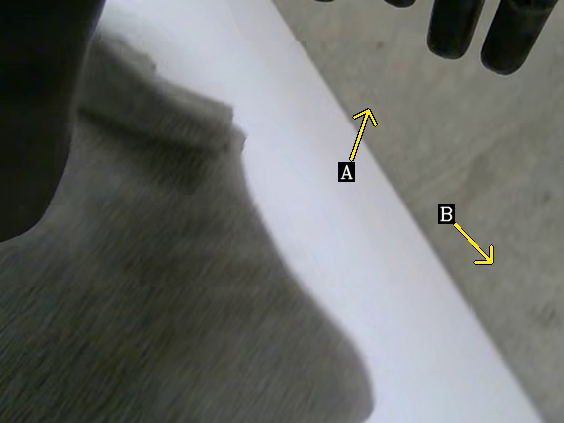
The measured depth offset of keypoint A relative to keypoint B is eleven centimetres.
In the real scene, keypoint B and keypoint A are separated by twenty-seven centimetres, point to point.
